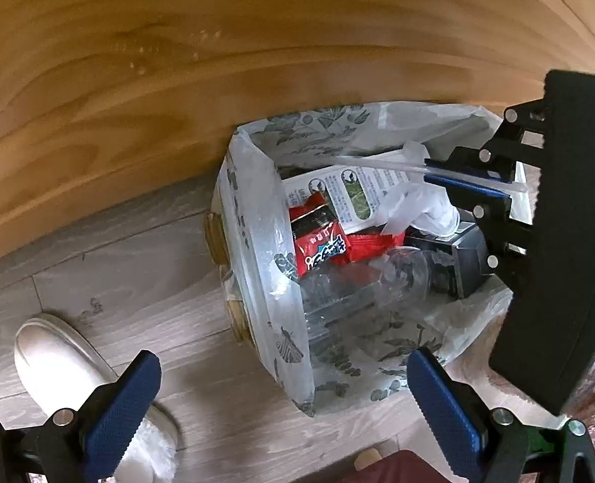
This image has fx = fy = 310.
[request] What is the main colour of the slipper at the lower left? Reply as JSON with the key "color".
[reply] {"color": "white"}
[request] Work out how much farther the surface at (104, 371) lies from the camera than the white fluffy slipper @ (86, 380) does. [millimeters] A rough figure will do. Answer in JSON.
[reply] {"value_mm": 40}
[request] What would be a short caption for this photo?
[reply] Robot gripper above a lined bin
[request] How far does the camera sit from the white bag @ (286, 360)? [millimeters] A rough figure will do. Answer in JSON.
[reply] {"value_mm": 178}
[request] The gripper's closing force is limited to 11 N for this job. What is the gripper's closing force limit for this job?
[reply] The closing force limit is 11 N.
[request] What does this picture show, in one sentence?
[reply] A wrist-camera view looks down at a bin lined with a patterned plastic bag and holding wrappers and clear plastic, beside a wooden surface, with a slipper on the floor and black gripper parts at the edges.
